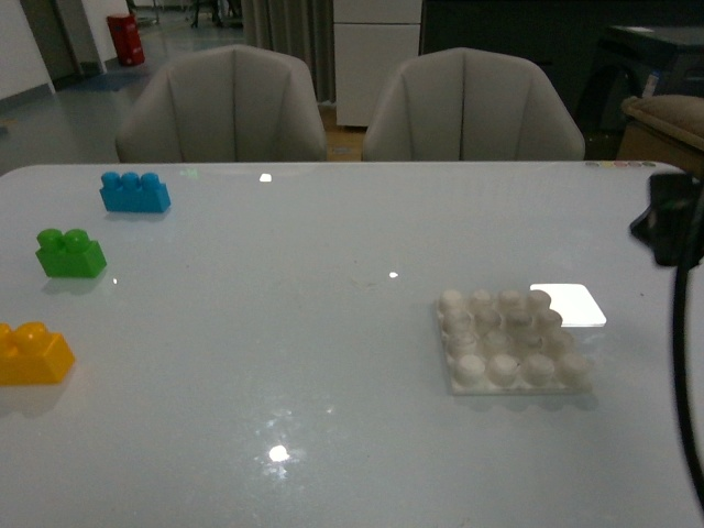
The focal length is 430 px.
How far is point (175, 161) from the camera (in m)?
0.973
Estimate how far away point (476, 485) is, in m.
0.336
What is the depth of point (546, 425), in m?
0.406
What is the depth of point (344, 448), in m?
0.355
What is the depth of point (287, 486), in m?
0.329
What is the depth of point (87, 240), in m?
0.536
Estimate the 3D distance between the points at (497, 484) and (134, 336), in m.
0.403
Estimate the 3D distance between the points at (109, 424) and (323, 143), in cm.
71.1
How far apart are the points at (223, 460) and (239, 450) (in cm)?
1.4
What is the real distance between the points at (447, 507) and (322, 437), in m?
0.111
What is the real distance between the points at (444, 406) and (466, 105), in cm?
82.2
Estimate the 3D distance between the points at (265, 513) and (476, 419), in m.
0.191
